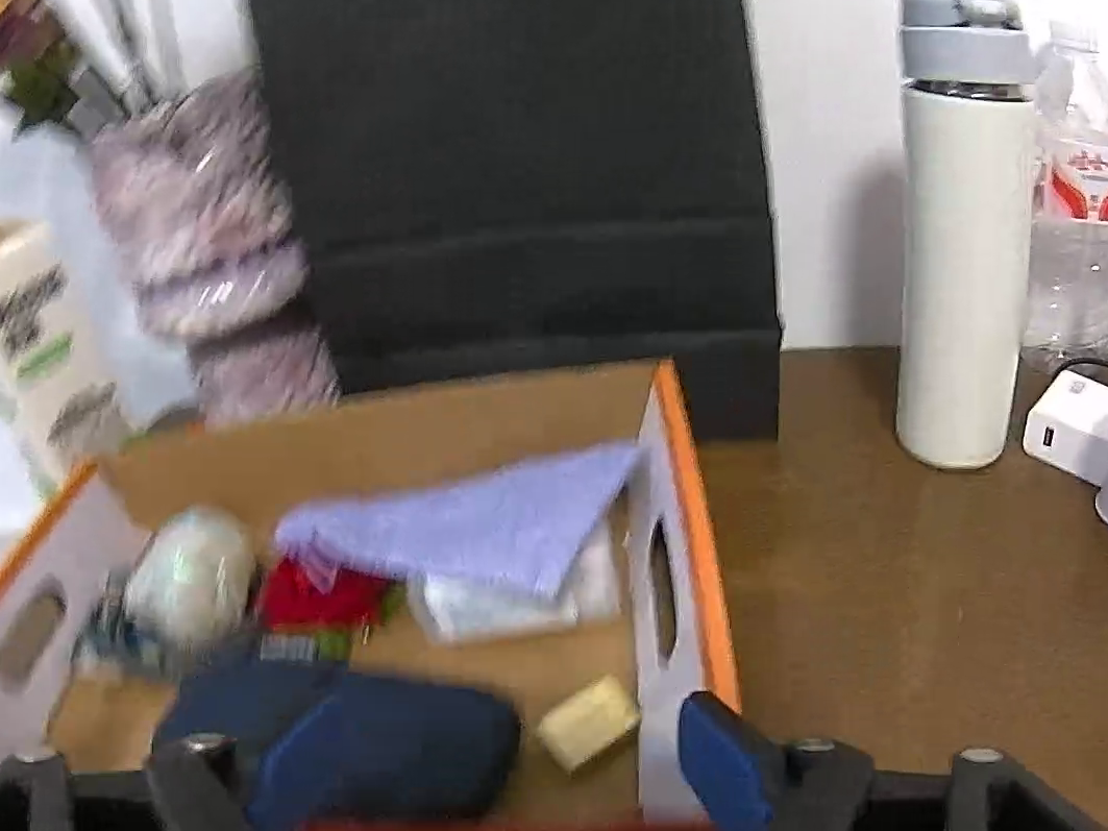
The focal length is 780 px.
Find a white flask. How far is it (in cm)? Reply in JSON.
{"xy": [968, 64], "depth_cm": 23.4}
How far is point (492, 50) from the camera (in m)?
0.31
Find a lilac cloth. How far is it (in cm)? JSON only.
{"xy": [517, 524], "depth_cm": 30.3}
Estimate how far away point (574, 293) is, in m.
0.38
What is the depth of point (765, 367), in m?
0.38
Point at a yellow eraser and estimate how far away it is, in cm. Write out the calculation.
Position in the image: (592, 717)
Edge pixels: (548, 750), (630, 695)
Apparent size = sqrt((630 - 548)**2 + (750 - 695)**2) = 99 px
Actual size ~ 3.5 cm
Distance = focal length * actual size / apparent size = 780 * 3.5 / 99 = 27.6 cm
